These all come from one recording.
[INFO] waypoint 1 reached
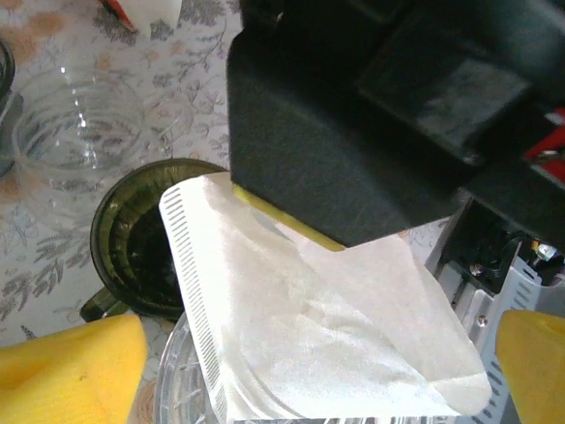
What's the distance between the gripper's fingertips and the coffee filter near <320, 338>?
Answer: Roughly 35 millimeters.
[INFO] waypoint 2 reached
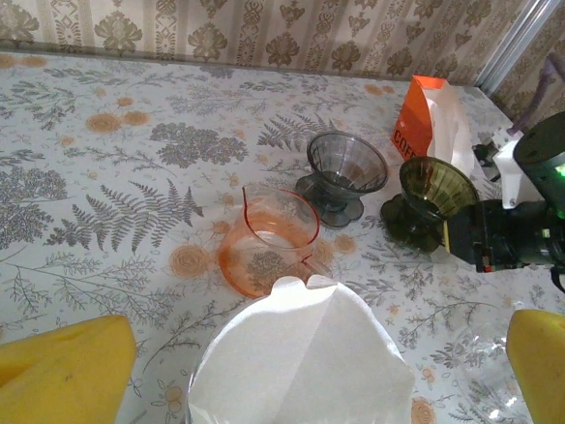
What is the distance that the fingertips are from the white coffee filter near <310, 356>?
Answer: Roughly 138 millimeters.
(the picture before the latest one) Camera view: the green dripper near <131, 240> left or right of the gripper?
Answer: Left.
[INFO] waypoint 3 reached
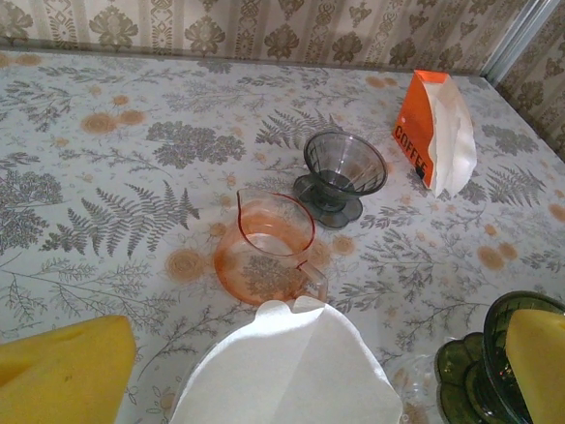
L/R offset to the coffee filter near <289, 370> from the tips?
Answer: Left: 15 millimeters.
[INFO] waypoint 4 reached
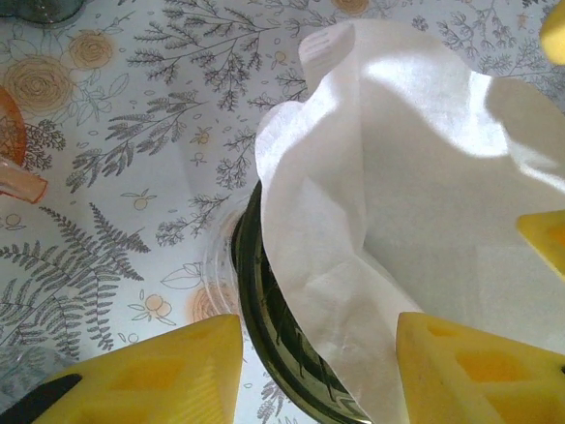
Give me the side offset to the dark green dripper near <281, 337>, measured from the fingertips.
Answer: Left: 11 millimeters.
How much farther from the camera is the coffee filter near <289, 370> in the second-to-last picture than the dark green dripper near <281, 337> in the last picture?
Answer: 101 millimeters.
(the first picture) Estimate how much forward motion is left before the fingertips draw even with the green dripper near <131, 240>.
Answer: Roughly 143 millimeters.
